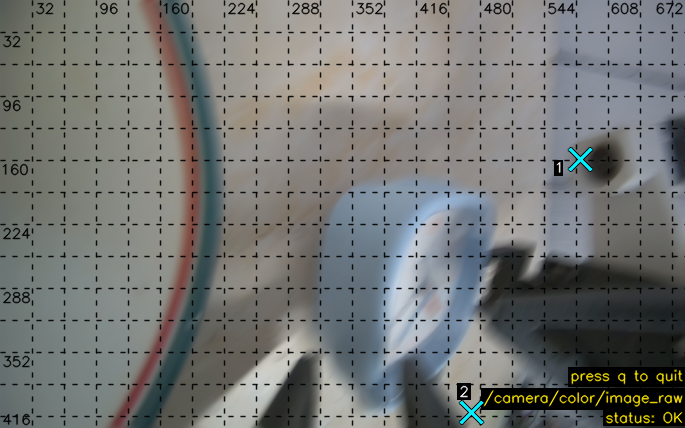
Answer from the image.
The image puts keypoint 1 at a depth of 138 mm.
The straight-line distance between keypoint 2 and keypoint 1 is 271 mm.
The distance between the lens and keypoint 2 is 273 mm.
